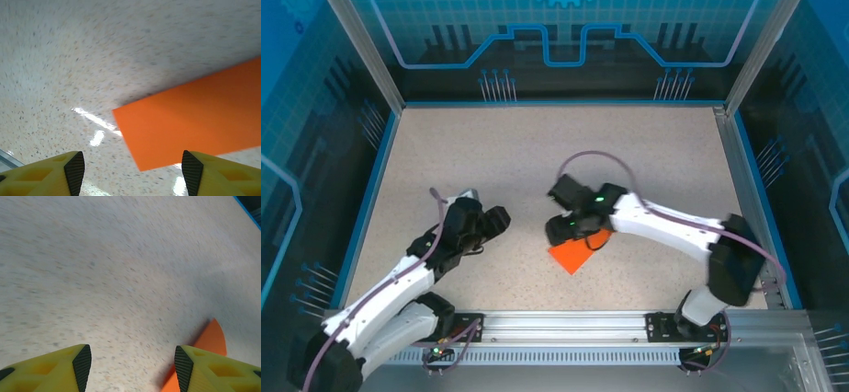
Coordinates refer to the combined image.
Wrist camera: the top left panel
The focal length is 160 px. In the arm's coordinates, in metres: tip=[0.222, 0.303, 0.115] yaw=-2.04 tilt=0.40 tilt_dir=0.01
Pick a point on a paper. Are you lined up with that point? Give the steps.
Paper: pixel (196, 118)
Going straight down, the gripper lands at: (149, 120)
Error right in the image ≈ 0.052 m
Error up in the image ≈ 0.003 m
Image right, in the arm's axes = (cos(yaw), sin(yaw)) = (cos(-2.04), sin(-2.04)) = (-0.452, -0.892)
Image up, in the arm's axes = (-sin(yaw), cos(yaw)) = (0.892, -0.452)
Move = error right × image right + error up × image up = 0.052 × (-0.452, -0.892) + 0.003 × (0.892, -0.452) = (-0.021, -0.048) m
New position = tip + move = (0.222, 0.303) + (-0.021, -0.048) = (0.201, 0.255) m
Distance to move = √((-0.021)² + (-0.048)²) = 0.052 m
Lined up (within 0.02 m)? 0.052 ≥ 0.02, so no
